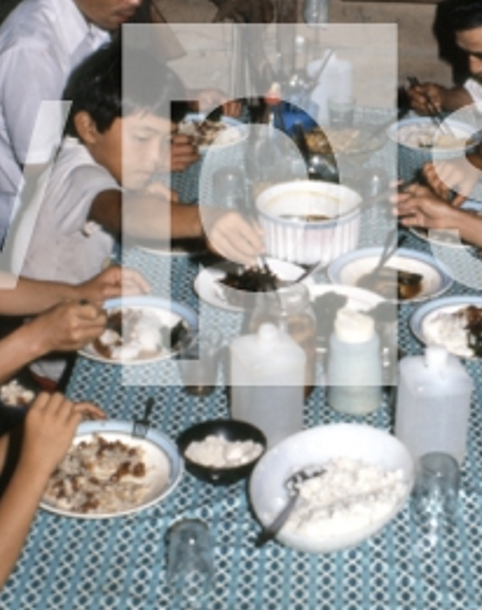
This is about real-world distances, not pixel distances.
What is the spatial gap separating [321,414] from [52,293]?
1.08 m

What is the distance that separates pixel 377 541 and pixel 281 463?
0.27m

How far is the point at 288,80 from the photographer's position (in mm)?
4879

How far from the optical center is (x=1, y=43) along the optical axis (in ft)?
13.5

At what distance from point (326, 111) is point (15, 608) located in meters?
3.04

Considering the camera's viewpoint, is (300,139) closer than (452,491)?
No

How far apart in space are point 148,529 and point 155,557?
0.09m

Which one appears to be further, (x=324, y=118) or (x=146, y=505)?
(x=324, y=118)

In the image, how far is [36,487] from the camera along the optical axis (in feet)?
7.08

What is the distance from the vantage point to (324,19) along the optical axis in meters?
5.90

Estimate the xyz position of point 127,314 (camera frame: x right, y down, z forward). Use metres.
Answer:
(-0.33, 0.02, 3.08)

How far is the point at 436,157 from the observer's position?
14.0ft

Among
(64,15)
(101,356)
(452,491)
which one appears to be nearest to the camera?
(452,491)

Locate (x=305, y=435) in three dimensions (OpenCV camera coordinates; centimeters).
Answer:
(15, 29, 238)

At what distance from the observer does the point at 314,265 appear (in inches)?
130

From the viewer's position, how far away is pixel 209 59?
6209 millimetres

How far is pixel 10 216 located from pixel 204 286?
1433 mm

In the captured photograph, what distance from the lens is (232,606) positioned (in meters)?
2.10

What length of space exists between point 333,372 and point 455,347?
48 centimetres

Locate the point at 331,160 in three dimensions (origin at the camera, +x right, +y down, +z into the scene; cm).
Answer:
(34, -54, 384)

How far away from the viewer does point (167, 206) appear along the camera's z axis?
344cm

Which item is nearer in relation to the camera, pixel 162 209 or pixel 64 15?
pixel 162 209

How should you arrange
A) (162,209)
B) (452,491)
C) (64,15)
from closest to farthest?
(452,491), (162,209), (64,15)
